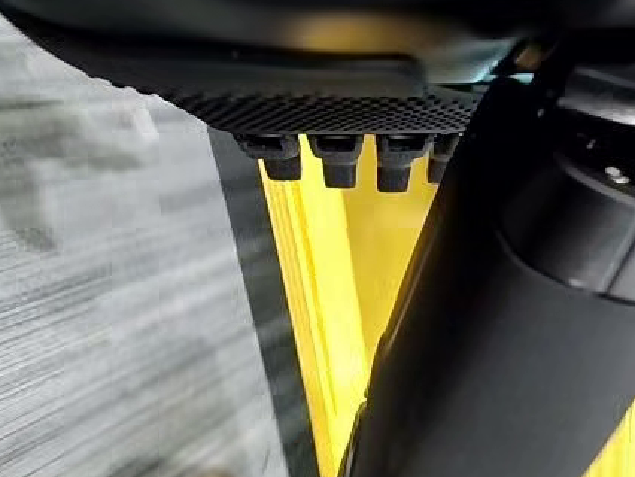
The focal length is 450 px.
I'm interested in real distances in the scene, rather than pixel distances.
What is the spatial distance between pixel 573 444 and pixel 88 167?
66.7cm

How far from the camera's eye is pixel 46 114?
592 millimetres

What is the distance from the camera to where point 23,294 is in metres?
0.603

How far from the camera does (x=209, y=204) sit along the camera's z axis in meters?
0.737

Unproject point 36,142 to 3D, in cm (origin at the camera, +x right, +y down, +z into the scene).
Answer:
(-33.9, -11.7, 59.0)

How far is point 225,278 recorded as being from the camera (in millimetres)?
773

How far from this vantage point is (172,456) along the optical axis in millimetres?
757

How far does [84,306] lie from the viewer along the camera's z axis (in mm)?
646

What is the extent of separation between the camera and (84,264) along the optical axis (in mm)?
639

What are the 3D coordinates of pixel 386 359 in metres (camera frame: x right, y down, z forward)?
(0.011, 0.020, 0.072)

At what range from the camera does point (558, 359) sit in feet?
0.183

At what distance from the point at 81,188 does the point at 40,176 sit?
0.045m

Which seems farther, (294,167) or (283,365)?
(283,365)

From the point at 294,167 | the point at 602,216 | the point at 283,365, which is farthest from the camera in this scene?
the point at 283,365

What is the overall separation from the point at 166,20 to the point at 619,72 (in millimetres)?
55

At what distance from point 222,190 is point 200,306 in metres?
0.189

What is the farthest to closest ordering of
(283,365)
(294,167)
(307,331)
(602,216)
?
(283,365) → (307,331) → (294,167) → (602,216)

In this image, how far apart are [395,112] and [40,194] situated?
624mm

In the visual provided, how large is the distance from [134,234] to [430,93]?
660mm

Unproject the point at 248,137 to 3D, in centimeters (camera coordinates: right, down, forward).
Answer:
(-2.0, -3.0, 13.7)

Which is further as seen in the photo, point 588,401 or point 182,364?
point 182,364

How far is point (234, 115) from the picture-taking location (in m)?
0.094

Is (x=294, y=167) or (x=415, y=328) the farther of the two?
(x=294, y=167)
